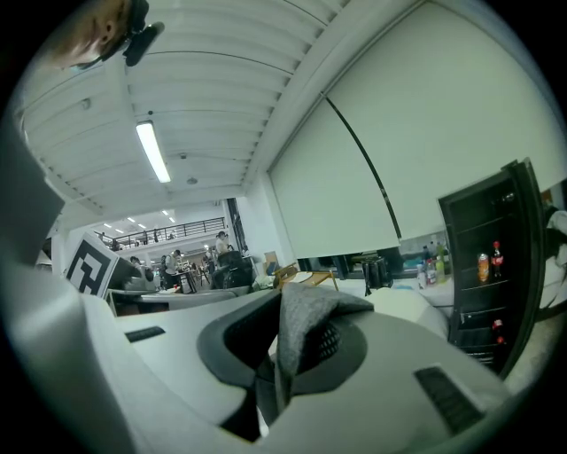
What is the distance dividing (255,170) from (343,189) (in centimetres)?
186.9

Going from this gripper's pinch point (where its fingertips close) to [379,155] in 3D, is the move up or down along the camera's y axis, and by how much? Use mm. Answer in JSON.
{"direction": "up", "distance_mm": 642}

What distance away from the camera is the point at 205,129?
4.840 feet

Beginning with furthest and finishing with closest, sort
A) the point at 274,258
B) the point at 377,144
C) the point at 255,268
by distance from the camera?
the point at 255,268, the point at 274,258, the point at 377,144

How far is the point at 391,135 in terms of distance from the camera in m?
0.792

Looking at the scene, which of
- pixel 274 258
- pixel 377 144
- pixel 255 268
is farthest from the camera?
pixel 255 268

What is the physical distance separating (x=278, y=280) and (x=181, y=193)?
9.374 feet

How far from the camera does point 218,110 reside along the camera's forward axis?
1280 mm

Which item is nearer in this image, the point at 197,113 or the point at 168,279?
the point at 197,113

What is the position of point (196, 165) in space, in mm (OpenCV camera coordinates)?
(-1625, -1085, 2063)

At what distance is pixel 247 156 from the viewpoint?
94.14 inches

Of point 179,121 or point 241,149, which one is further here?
point 241,149

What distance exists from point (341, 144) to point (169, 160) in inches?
98.74

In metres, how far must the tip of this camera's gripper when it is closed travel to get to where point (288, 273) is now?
1.682

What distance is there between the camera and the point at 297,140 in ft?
5.670

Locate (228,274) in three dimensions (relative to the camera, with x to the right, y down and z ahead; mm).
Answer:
(-750, 654, 1621)

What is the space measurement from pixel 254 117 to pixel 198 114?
77.3 centimetres

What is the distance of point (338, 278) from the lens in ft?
5.453

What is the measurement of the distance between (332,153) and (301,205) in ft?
2.752

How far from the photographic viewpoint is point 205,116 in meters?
1.288

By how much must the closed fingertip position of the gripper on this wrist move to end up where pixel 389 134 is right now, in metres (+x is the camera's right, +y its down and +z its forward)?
(0.856, -0.791, 0.694)

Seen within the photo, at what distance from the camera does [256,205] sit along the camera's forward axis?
2910mm

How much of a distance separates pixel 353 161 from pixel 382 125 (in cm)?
42.8

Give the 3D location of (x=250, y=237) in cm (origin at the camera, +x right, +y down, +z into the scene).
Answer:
(-100.9, 36.1, 377.8)

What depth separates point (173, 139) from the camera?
4.454 feet

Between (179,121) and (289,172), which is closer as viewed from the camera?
(179,121)

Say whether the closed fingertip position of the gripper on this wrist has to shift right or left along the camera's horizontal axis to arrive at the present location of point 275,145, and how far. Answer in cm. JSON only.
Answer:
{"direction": "left", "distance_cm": 15.4}
